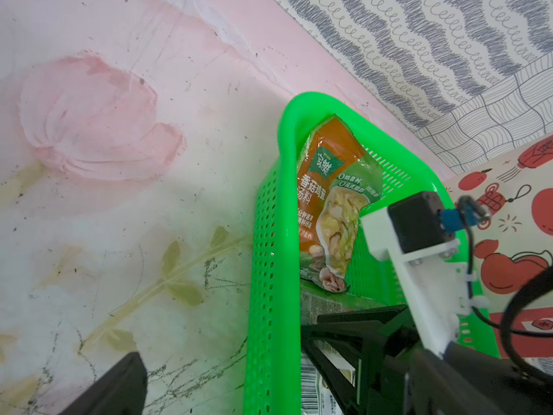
The segment joining the orange packet located at <333, 208> and the spot at <251, 292> has a length of twelve centimetres.
Depth-wise, of the spot at <468, 82> and the orange packet located at <333, 208>, the nearer is the orange packet located at <333, 208>.
The spot at <499, 38> is at a depth of forty-seven centimetres.
The spot at <117, 179> appears at a camera distance of twenty-one centimetres.
The range offset of the spot at <251, 292> beyond the spot at <368, 222> is four centimetres.
